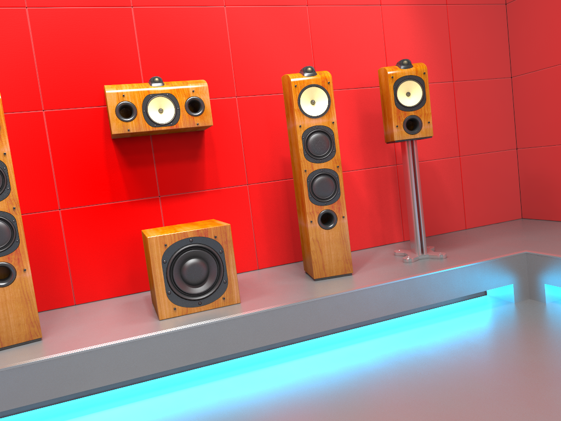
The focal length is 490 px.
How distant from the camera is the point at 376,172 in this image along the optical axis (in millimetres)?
3076

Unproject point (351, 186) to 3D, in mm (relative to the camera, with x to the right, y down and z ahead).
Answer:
(445, -148, 3021)

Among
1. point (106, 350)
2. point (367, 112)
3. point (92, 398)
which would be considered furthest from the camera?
point (367, 112)

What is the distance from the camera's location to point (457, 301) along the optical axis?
2606 mm

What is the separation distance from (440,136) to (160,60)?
6.05 feet

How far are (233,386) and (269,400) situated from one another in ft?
0.67

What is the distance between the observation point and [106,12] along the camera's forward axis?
2.50 m

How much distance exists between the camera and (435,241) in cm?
305

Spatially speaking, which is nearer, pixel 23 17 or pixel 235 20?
pixel 23 17

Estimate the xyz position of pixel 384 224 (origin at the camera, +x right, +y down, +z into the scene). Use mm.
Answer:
(669, 90, 3114)

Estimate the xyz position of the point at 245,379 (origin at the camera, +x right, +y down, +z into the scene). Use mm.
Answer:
(-141, 683, 1970)

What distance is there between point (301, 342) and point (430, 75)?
1954mm

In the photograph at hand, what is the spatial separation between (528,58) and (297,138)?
1.94 metres

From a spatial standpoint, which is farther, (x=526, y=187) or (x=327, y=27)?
(x=526, y=187)

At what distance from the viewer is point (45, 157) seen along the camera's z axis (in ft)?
7.98

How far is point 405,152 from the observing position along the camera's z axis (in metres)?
2.59

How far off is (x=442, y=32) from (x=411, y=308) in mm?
1924

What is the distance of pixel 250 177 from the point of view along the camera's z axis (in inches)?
110

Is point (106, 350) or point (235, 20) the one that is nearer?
point (106, 350)

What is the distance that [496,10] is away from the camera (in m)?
3.33

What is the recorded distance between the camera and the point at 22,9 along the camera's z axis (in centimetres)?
237

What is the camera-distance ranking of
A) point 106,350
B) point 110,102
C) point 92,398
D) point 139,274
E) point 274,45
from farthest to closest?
point 274,45 → point 139,274 → point 110,102 → point 92,398 → point 106,350

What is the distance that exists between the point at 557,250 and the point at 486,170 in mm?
1055
